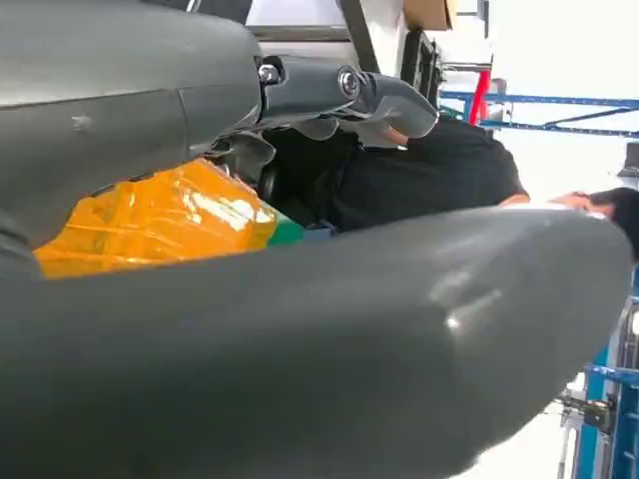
Operator: Compute the depth of pixel [392, 203] in camera coordinates.
Robot: I'd say 1.16m.
Operator: Please estimate how far pixel [381, 203] lies from pixel [311, 154].
Robot: They're about 0.29m apart.
Operator: Estimate the camera's range to pixel [366, 161].
Robot: Depth: 1.25m.
Operator: So how far away from us is pixel [311, 154] in this picture?
Robot: Somewhere near 1.31m.
Operator: Distance between pixel [366, 161] and pixel [358, 219] please
Robot: Best guess: 0.19m.
Operator: How far does the camera sit from pixel [381, 203]?
Robot: I'd say 1.17m.
Operator: Range to pixel [358, 219]?
Robot: About 1.18m from the camera.
Operator: Compute the depth of pixel [336, 155] in camera coordinates.
Robot: Roughly 1.29m.
